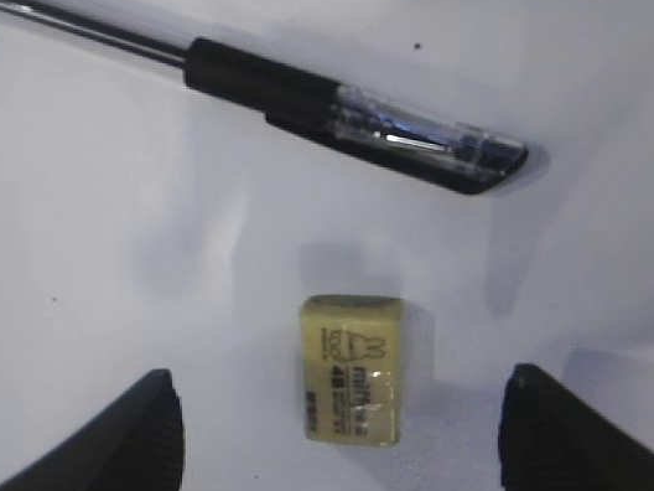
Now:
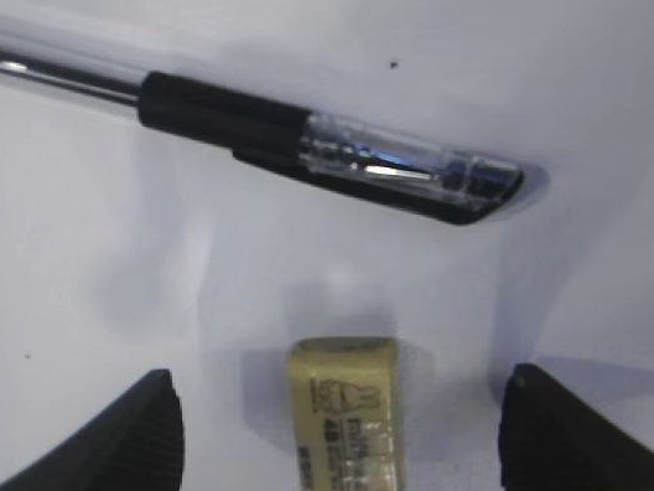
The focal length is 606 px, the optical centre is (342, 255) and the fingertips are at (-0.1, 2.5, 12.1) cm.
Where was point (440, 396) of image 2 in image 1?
[438, 355]
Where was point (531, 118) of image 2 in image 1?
[538, 102]
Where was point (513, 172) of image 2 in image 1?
[519, 149]
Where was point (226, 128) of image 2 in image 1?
[262, 93]
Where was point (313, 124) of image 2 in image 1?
[342, 94]
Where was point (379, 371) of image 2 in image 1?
[386, 324]
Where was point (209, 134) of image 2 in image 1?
[246, 98]
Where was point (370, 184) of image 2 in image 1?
[390, 152]
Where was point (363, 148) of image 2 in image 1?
[386, 119]
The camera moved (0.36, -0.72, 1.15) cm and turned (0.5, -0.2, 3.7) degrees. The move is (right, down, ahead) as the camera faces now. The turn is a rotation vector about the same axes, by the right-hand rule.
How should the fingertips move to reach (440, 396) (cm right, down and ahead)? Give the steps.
In image 1: (438, 355)
Lens distortion: small
With the camera's turn undone = (438, 355) rotated by (-0.5, 0.2, -3.7) degrees = (447, 354)
Shift in y = 354 − 396 = -42 px
Pixels from centre = 354 − 255 = 99 px
Depth = (focal length × move down − pixels from centre × move ahead) ÷ shift = (606 × (-0.72) − 99 × 1.15) ÷ (-42) = (-436.32 − 113.85) ÷ (-42) = -550.17 ÷ (-42) = 13.1 cm
Right of the camera = (x − centre x) × depth ÷ focal length = (440 − 342) × 13.1 ÷ 606 = 2.1 cm
Down from the camera = (y − centre y) × depth ÷ focal length = (396 − 255) × 13.1 ÷ 606 = 3.0 cm
Offset = (right, down, depth) − fingertips = (2.1, 3.0, 13.1) − (-0.1, 2.5, 12.1) = (2.2, 0.5, 1.0) cm
Between the fingers? maybe
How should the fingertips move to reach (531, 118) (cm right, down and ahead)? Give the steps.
In image 1: (538, 102)
Lens distortion: small
With the camera's turn undone = (538, 102) rotated by (-0.5, 0.2, -3.7) degrees = (530, 95)
Shift in y = 95 − 118 = -23 px
Pixels from centre = 95 − 255 = -160 px
Depth = (focal length × move down − pixels from centre × move ahead) ÷ shift = (606 × (-0.72) − (-160) × 1.15) ÷ (-23) = (-436.32 − (-184)) ÷ (-23) = -252.32 ÷ (-23) = 11.0 cm
Right of the camera = (x − centre x) × depth ÷ focal length = (531 − 342) × 11.0 ÷ 606 = 3.4 cm
Down from the camera = (y − centre y) × depth ÷ focal length = (118 − 255) × 11.0 ÷ 606 = -2.5 cm
Offset = (right, down, depth) − fingertips = (3.4, -2.5, 11.0) − (-0.1, 2.5, 12.1) = (3.5, -5.0, -1.1) cm
Between the fingers? no
